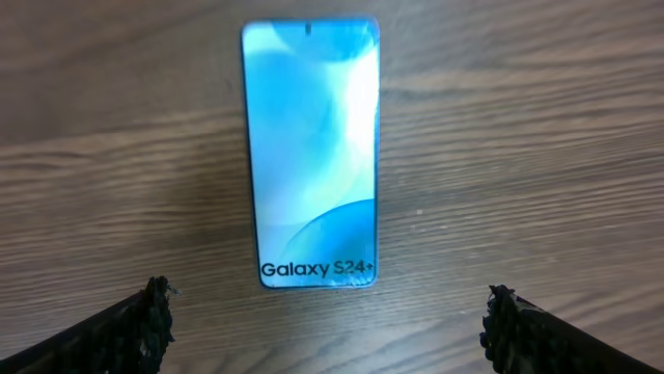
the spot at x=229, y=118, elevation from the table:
0.0 centimeters.
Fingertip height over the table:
11.8 centimeters.
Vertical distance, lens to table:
20.4 centimeters.
